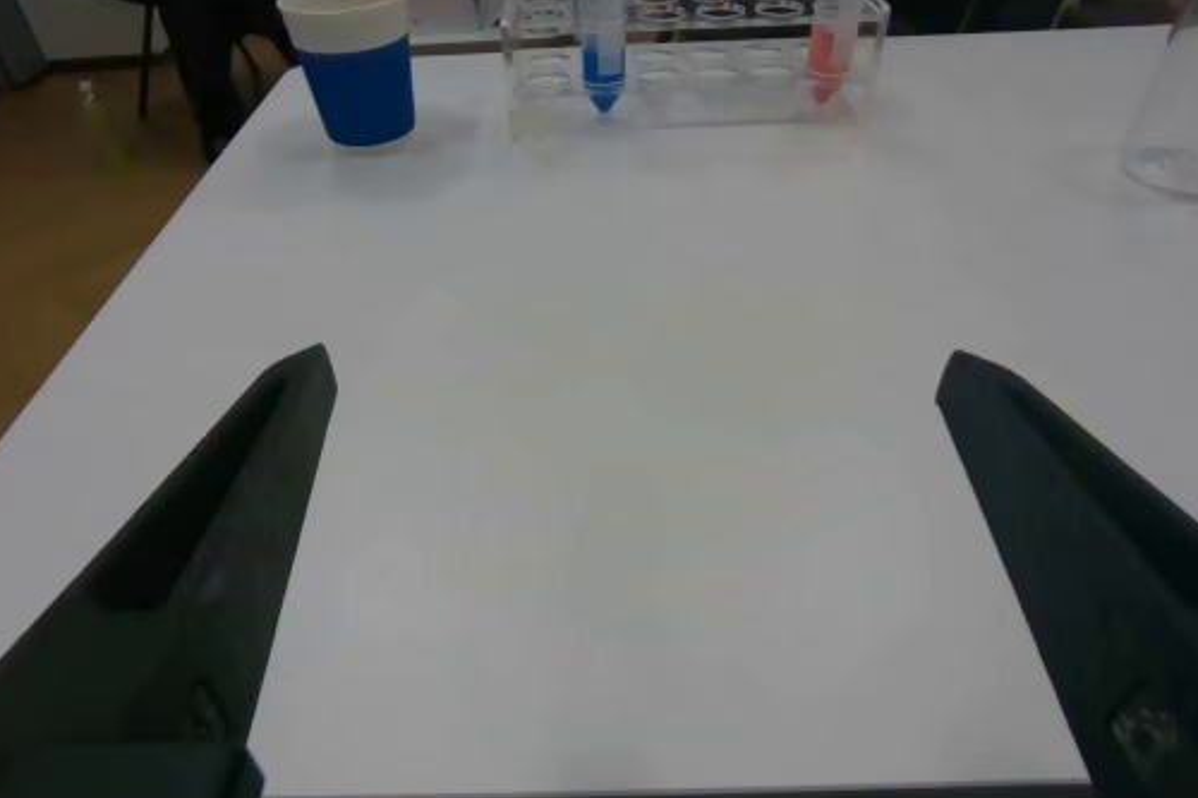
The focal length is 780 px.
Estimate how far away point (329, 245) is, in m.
0.42
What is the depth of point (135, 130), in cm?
237.2
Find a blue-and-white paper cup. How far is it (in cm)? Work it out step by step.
Position in the image: (331, 44)
Edge pixels: (303, 66), (408, 56)
Span in the image = sqrt((408 - 303)^2 + (66 - 56)^2) = 105 px
True span: about 6.3 cm
Depth = focal length * true span / span in the image = 780 * 6.3 / 105 = 46.8 cm
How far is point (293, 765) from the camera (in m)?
0.22
